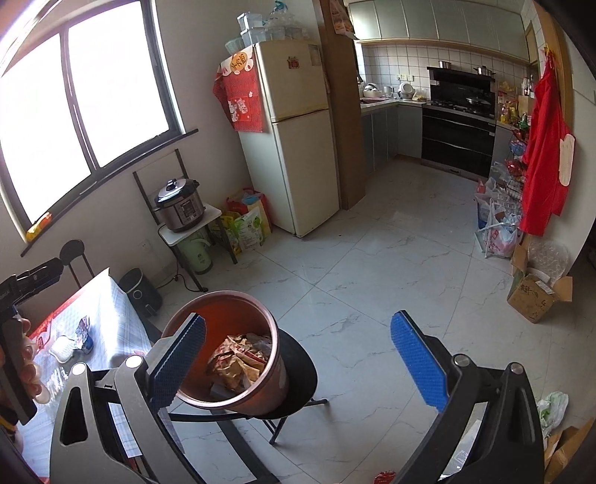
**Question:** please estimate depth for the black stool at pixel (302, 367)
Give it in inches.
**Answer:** 22.4 in

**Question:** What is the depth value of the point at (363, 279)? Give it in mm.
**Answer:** 1326 mm

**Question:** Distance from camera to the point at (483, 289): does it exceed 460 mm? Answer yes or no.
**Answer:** Yes

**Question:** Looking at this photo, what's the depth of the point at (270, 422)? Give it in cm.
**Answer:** 70.3 cm

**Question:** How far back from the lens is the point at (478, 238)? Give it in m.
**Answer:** 1.335 m

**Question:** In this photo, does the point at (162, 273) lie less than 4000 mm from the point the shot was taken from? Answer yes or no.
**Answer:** Yes

